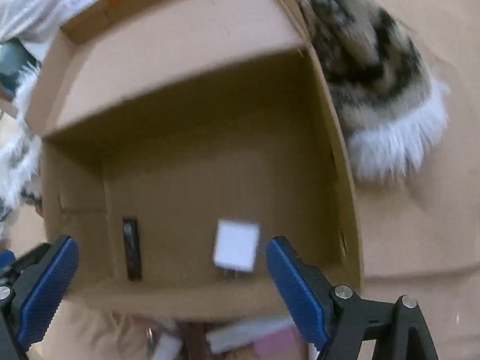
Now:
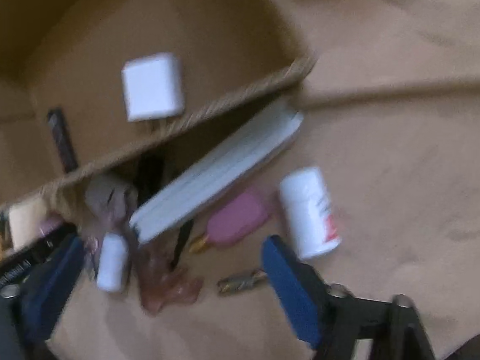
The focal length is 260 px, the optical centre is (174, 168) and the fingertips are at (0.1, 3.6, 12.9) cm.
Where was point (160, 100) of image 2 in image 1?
[244, 259]
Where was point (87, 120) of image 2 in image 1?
[161, 243]
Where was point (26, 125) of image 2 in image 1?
[97, 218]
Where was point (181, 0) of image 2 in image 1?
[276, 178]
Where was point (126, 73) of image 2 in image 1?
[222, 228]
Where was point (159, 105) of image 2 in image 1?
[241, 263]
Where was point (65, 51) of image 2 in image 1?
[154, 172]
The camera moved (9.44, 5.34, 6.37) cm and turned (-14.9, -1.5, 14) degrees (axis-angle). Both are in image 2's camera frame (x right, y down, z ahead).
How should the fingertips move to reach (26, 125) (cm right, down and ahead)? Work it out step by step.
Same point in image 1: (97, 218)
Lens distortion: too large to triangulate
Depth by eye ≈ 26.7 cm
Right of the camera ≈ -17.4 cm
Down from the camera ≈ -5.1 cm
From the fingertips = (right, down, depth) - fingertips = (-17.4, -5.1, 26.7) - (0.1, 3.6, 12.9) = (-17.5, -8.7, 13.8) cm
Between the fingers? no
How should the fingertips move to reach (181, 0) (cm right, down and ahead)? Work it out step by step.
Same point in image 1: (276, 178)
Lens distortion: large, but it has little effect on this depth
Corrected for the turn = (276, 178) rotated by (14.9, 1.5, -14) degrees = (279, 82)
Parallax in x = 279 - 181 = 98 px
Pixels from centre = 279 - 174 = 105 px
Depth = (focal length × move right - pixels from centre × move ahead) / parallax = (260 × 9.44 - 105 × 6.37) / 98 = (2454.4 - 668.85) / 98 = 1785.55 / 98 = 18.2 cm
Right of the camera ≈ 0.6 cm
Down from the camera ≈ -13.9 cm
From the fingertips = (right, down, depth) - fingertips = (0.6, -13.9, 18.2) - (0.1, 3.6, 12.9) = (0.5, -17.5, 5.3) cm
Between the fingers? no
